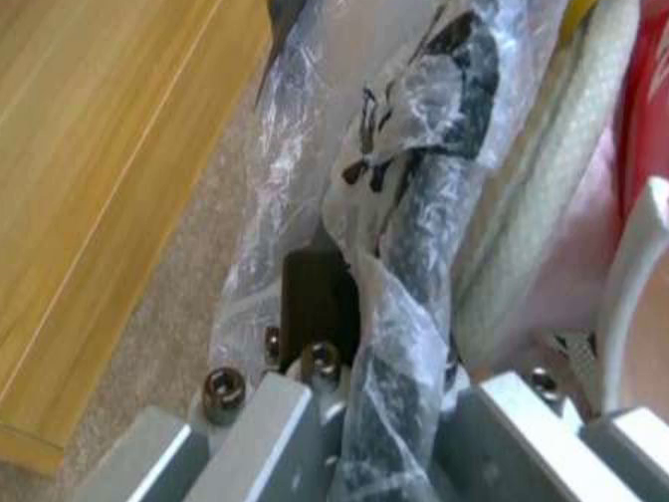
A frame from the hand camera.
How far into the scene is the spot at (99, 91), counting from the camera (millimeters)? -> 385 millimetres.
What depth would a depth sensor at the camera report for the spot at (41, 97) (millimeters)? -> 382 millimetres.
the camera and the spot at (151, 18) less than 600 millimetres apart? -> Yes.
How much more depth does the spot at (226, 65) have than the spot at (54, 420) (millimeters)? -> 108 millimetres.
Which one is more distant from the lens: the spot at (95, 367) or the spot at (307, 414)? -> The spot at (95, 367).
